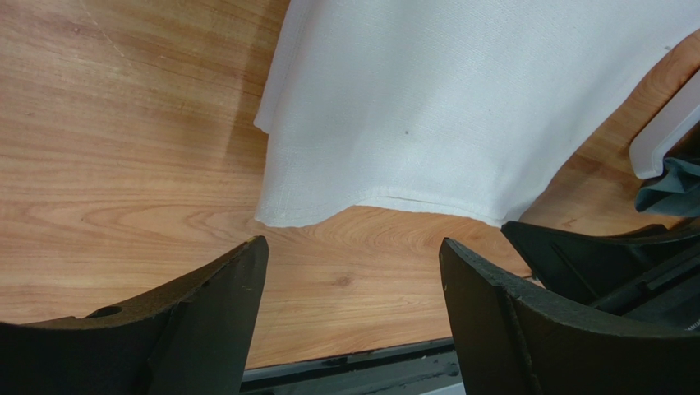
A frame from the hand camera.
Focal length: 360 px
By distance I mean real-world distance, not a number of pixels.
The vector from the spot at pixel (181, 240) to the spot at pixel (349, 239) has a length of 10.7 cm.
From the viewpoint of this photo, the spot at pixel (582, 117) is 26.0 cm away.
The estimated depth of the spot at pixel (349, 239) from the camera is 24.9 cm.
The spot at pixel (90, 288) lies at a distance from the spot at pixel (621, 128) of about 39.8 cm.
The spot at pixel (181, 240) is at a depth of 19.2 cm.
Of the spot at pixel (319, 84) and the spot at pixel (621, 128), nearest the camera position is the spot at pixel (319, 84).
